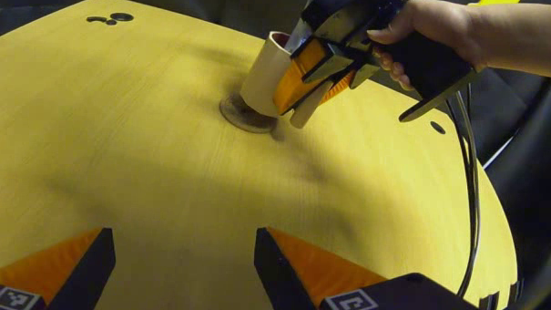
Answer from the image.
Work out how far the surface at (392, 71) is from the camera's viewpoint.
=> That's 26.7 centimetres.
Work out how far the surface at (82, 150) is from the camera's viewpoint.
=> That's 24.4 centimetres.
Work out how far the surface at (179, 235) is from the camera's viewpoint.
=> That's 23.6 centimetres.
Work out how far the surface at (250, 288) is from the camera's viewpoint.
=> That's 22.9 centimetres.
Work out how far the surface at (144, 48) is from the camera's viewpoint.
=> That's 42.8 centimetres.
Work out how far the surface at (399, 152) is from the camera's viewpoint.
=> That's 51.3 centimetres.
